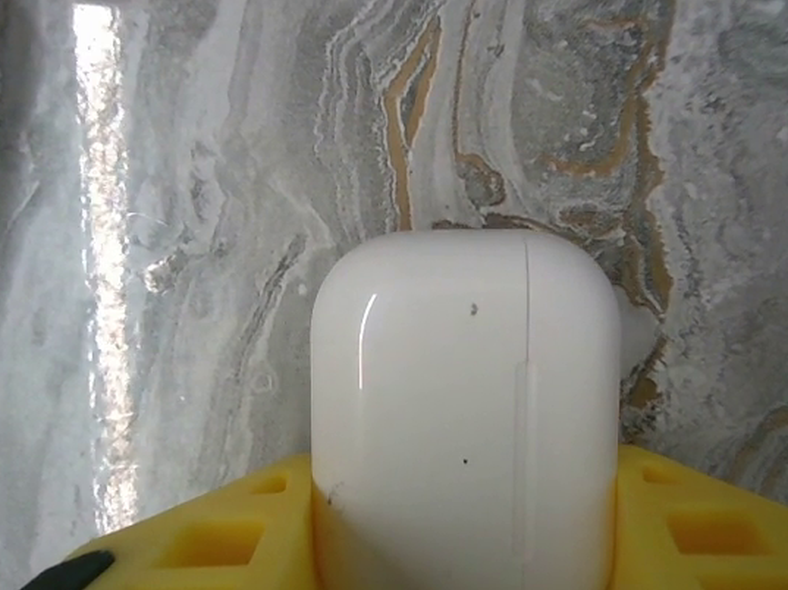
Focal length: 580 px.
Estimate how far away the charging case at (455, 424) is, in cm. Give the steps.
Real size ≈ 4.2 cm
Endpoints: (311, 424), (617, 424)
Apparent size = 617 - 311 = 306 px
Depth = focal length · real size / apparent size = 580 · 4.2 / 306 = 8.0 cm
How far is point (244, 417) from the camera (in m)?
0.097
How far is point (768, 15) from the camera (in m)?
0.098
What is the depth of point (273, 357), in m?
0.097
